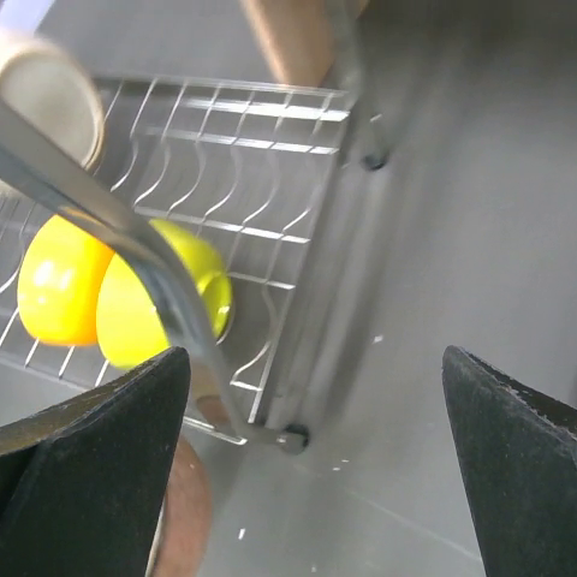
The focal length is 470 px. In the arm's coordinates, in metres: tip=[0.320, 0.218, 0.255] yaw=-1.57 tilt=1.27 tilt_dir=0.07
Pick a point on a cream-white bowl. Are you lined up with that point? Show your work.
Cream-white bowl: pixel (21, 66)
Going straight down, the gripper lands at: (387, 431)
Gap right in the image ≈ -0.264 m
Gap up in the image ≈ 0.269 m
Image right, in the arm's axes = (cos(yaw), sin(yaw)) = (cos(-1.57), sin(-1.57)) = (0.001, -1.000)
Image up, in the arm's axes = (-sin(yaw), cos(yaw)) = (1.000, 0.001)
Move = gap right × image right + gap up × image up = -0.264 × (0.001, -1.000) + 0.269 × (1.000, 0.001) = (0.269, 0.264) m
Goal = tip + move = (0.320, 0.218) + (0.269, 0.264) = (0.589, 0.482) m
Distance to move = √(0.269² + 0.264²) = 0.377 m
Lined up (within 0.02 m)? 0.377 ≥ 0.02, so no
